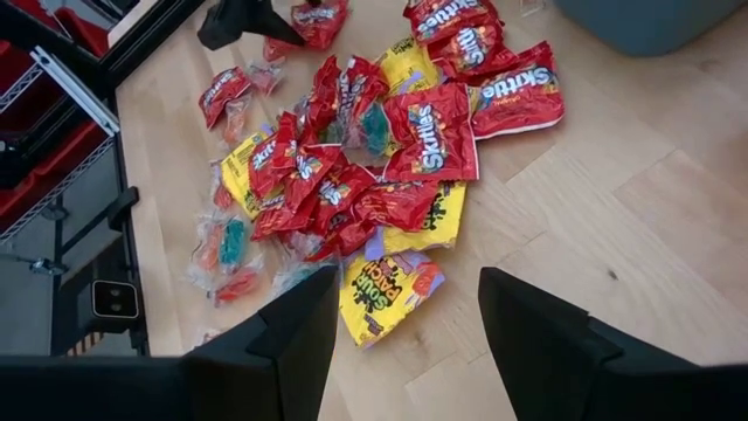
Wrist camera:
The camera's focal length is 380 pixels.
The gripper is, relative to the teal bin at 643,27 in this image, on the left.
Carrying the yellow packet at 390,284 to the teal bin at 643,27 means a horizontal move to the right in the frame.
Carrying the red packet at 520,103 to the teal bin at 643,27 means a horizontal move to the right in the frame.
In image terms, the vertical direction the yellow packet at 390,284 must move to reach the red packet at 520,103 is up.
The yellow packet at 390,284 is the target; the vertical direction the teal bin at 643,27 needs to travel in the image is down.
